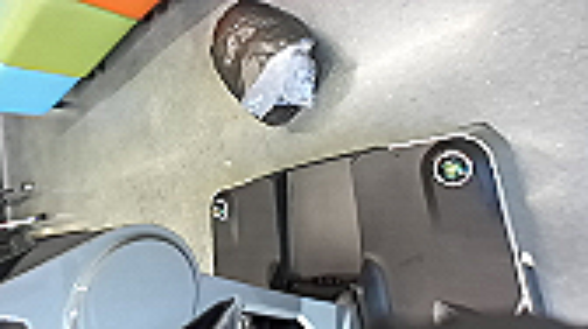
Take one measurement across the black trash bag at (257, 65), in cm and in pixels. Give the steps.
Real size ≈ 24.9 cm
Endpoints: (230, 84), (308, 31)
Apparent size = √((308 - 230)² + (84 - 31)²) = 94 px
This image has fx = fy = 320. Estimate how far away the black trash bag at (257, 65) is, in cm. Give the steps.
Distance = focal length × real size / apparent size = 320 × 24.9 / 94 = 84.8 cm
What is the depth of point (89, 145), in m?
1.831
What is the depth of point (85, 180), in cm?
187.8
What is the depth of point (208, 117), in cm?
123.3
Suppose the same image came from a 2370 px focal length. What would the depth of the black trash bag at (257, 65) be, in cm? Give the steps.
Distance = focal length × real size / apparent size = 2370 × 24.9 / 94 = 627.8 cm
